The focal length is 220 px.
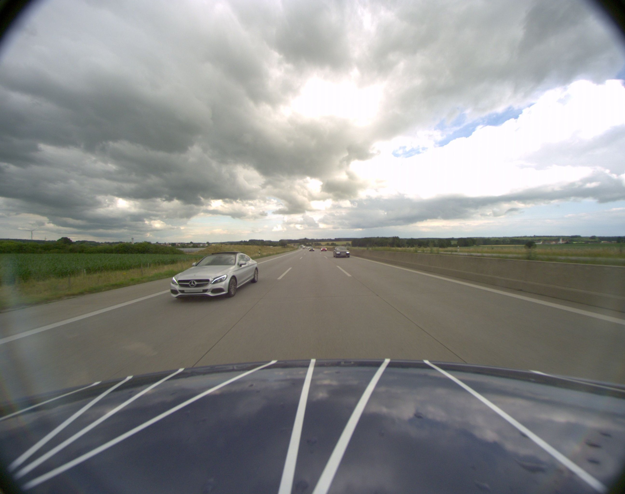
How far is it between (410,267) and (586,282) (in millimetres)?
9109

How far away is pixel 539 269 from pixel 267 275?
463 inches

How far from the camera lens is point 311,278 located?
37.7 feet

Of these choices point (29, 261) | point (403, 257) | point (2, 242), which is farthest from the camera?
point (2, 242)

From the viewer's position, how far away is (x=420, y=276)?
10968mm

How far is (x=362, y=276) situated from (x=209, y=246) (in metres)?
69.1

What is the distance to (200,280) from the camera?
6526 mm

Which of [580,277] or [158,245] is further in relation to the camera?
[158,245]

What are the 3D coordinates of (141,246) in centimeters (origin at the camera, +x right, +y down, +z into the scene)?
(-4958, -89, 6311)

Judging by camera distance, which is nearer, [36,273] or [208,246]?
[36,273]

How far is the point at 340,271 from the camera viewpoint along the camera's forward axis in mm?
13883

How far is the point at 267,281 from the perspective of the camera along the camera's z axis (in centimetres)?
1073

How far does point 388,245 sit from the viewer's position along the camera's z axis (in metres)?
20.1

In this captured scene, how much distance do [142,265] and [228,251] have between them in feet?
139

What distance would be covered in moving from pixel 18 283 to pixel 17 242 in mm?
72607

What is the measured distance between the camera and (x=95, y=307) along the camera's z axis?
6.79m

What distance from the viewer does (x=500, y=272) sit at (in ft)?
24.4

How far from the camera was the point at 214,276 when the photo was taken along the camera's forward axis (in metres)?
6.86

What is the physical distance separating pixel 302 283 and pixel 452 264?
22.7 ft

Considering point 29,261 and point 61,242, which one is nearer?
point 29,261

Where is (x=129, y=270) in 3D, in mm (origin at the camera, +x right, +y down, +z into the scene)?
(-23496, 2642, 28045)

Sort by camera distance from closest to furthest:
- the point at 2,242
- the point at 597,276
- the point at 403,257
the point at 597,276, the point at 403,257, the point at 2,242

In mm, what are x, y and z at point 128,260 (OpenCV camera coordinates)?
(-28716, 1719, 33977)
